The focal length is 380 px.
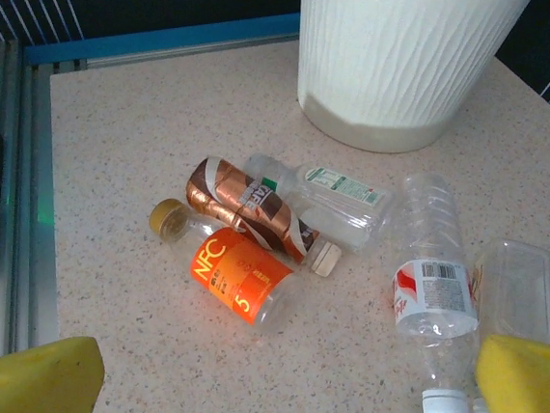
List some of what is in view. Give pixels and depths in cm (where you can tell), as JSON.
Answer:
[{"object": "crushed coppery bottle", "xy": [252, 207], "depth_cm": 35.8}, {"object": "orange-label bottle", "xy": [234, 276], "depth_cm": 31.0}, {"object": "white-capped clear bottle", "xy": [436, 288]}]

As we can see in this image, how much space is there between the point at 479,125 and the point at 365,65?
0.244m

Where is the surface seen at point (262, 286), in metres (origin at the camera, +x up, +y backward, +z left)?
(-0.064, -0.301, 0.010)

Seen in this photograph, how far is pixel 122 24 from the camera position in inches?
24.71

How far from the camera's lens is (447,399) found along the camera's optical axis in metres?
0.274

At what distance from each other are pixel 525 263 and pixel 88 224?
42.8cm

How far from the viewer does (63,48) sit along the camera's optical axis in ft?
1.995

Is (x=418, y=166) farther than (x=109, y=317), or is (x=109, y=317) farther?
(x=418, y=166)

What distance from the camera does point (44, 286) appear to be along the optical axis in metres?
0.362

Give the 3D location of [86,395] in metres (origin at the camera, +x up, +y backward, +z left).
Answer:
(-0.044, -0.088, 0.044)

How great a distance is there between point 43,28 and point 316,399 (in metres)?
0.654

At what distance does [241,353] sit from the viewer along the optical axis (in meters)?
0.328

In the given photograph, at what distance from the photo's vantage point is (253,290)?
30.2 centimetres

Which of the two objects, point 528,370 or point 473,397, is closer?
point 528,370

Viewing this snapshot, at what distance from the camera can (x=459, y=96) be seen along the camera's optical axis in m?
0.431

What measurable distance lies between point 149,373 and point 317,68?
1.187 ft

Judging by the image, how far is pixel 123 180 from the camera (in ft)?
1.434

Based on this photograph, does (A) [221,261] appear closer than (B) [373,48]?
Yes
